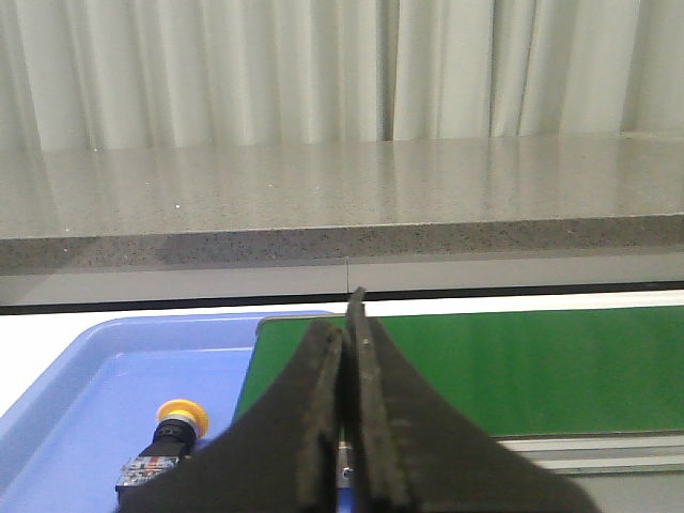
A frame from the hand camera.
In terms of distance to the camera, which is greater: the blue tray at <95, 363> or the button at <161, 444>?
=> Farther: the blue tray
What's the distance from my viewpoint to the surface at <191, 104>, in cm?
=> Approximately 118.2 centimeters.
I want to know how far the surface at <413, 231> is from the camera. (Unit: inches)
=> About 23.7 inches from the camera.
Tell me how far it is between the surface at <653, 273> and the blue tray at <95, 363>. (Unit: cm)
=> ~61.6 centimeters
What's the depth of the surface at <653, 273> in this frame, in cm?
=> Estimated at 61.9 centimeters.
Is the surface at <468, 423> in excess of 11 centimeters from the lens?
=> no
